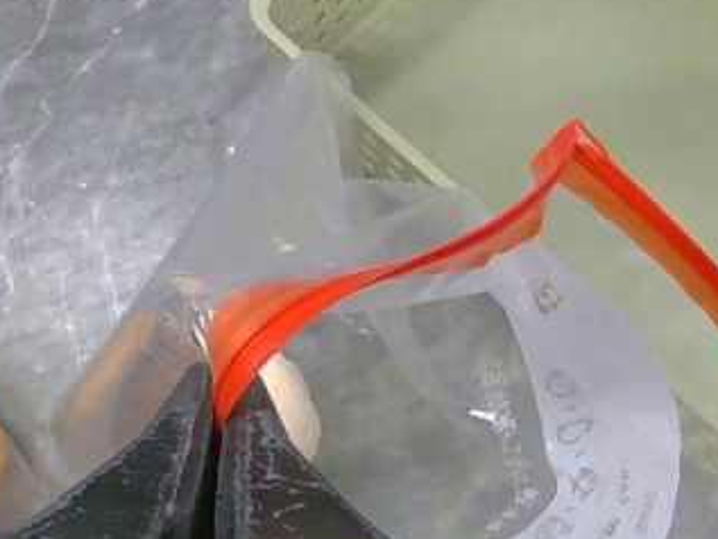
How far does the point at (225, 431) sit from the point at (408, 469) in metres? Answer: ~0.288 m
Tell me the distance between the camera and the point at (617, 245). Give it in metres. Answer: ~0.421 m
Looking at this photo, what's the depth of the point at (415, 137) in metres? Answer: ~0.432 m
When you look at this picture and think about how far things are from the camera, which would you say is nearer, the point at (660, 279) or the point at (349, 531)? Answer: the point at (349, 531)
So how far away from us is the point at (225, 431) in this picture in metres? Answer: ~0.116 m
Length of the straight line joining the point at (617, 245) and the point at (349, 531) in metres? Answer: ~0.358 m
